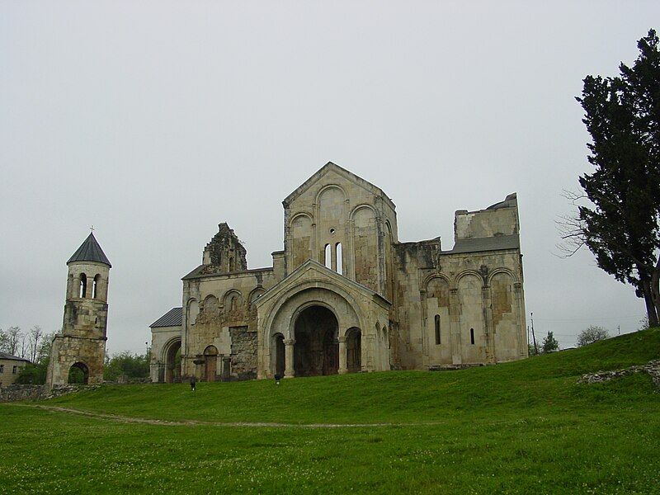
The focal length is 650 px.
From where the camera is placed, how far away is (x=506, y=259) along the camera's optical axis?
43.6 metres

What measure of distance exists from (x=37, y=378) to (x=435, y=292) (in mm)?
48435

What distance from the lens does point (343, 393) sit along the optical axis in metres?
29.2

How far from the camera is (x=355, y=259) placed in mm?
45594

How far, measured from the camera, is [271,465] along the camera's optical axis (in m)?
14.5

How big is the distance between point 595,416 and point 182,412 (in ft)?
58.5

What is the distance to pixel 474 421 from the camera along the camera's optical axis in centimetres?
2019

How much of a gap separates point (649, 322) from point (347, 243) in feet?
68.0

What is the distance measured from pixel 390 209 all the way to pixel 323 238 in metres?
5.62

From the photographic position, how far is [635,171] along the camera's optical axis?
92.9 feet

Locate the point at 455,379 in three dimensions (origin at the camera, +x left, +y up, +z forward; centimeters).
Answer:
(-563, -592, 2911)

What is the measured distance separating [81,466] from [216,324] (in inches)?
1411

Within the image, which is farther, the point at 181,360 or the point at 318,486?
the point at 181,360

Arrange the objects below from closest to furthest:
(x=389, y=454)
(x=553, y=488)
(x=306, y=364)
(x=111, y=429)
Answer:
1. (x=553, y=488)
2. (x=389, y=454)
3. (x=111, y=429)
4. (x=306, y=364)

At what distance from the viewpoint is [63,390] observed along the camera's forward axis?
4475 cm

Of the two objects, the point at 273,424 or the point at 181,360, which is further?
the point at 181,360

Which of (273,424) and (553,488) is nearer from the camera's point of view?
(553,488)

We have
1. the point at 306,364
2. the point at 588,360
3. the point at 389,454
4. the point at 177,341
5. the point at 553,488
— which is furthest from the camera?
the point at 177,341

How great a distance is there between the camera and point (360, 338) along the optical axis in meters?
41.0

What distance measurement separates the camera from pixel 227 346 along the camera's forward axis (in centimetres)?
4959

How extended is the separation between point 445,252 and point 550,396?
875 inches

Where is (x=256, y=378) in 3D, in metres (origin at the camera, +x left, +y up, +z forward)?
(5.09, -9.01, 44.84)

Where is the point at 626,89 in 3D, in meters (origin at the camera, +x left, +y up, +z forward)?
(-13.57, 7.23, 29.78)
